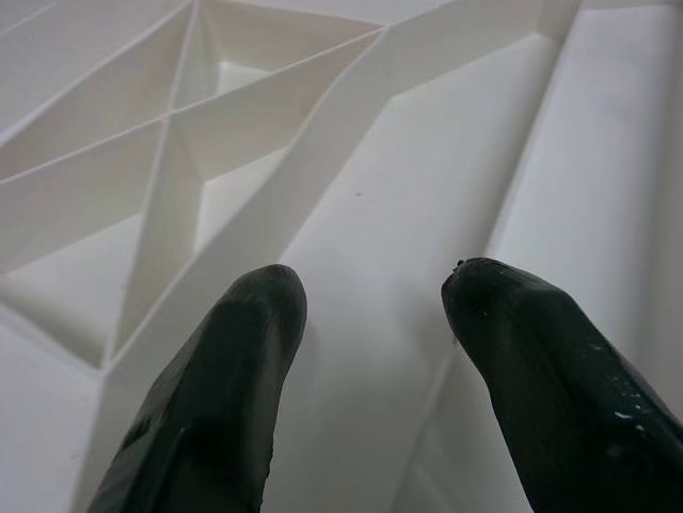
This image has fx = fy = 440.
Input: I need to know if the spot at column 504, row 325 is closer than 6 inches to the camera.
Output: yes
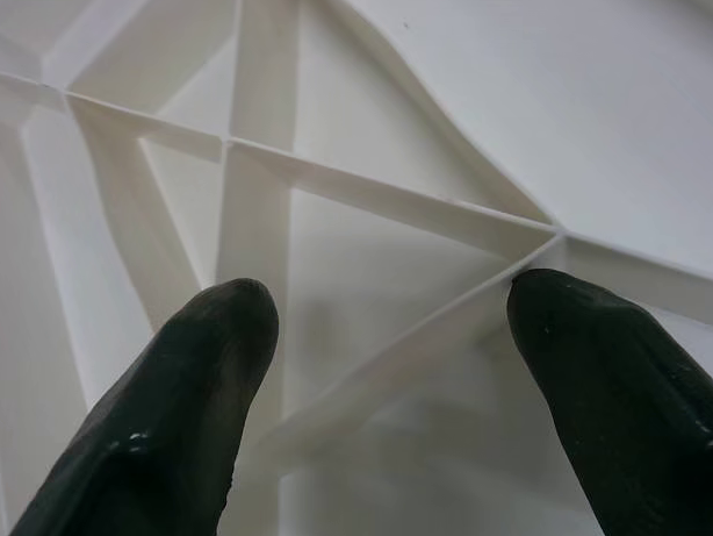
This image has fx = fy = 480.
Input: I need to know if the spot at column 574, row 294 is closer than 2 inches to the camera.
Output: no
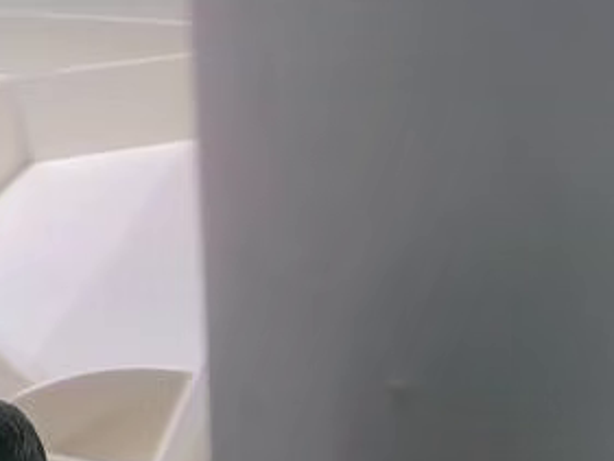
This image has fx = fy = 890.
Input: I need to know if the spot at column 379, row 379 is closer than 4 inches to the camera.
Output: yes
